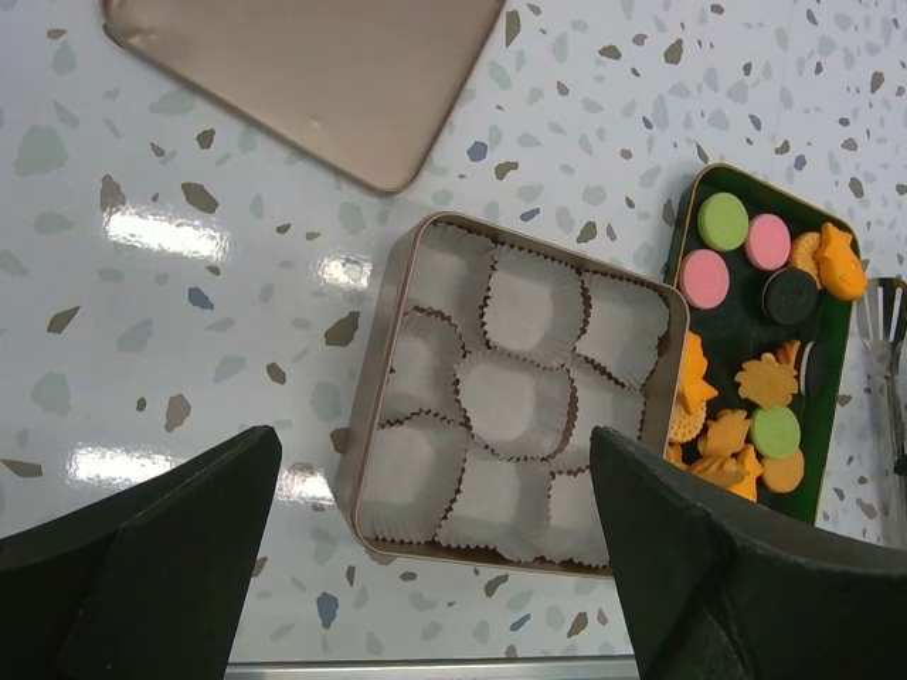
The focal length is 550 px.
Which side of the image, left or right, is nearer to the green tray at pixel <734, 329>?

right

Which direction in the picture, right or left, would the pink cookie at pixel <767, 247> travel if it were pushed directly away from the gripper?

right

